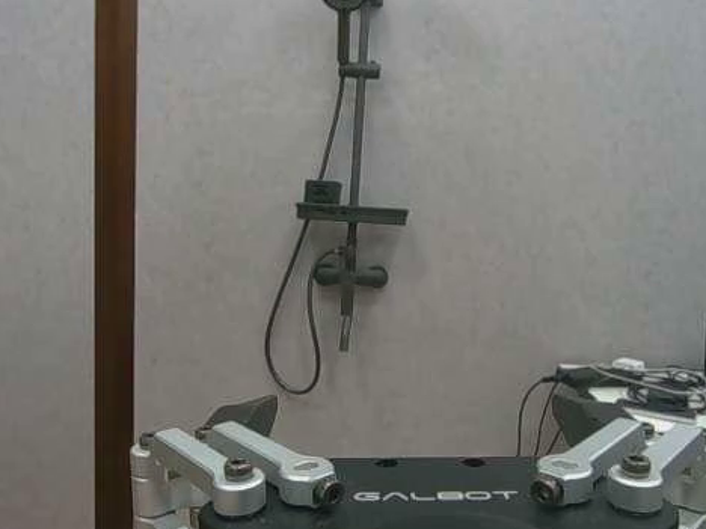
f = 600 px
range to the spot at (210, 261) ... 1.6 m
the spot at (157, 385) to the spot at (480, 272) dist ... 0.9 m
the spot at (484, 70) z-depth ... 1.6 m
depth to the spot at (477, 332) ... 1.6 m
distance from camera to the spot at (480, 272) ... 1.6 m
